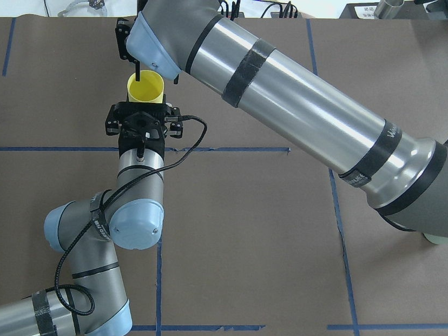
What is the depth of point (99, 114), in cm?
93.1
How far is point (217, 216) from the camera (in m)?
0.843
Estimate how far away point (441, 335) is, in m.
0.757
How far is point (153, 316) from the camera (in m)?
0.765
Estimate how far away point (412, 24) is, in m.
1.037
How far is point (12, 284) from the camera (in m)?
0.788
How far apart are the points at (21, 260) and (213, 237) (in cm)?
41.3
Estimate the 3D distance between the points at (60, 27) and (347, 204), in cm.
86.0
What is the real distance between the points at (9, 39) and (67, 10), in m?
0.264
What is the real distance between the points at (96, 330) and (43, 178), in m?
0.425
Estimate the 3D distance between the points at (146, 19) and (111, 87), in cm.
55.0
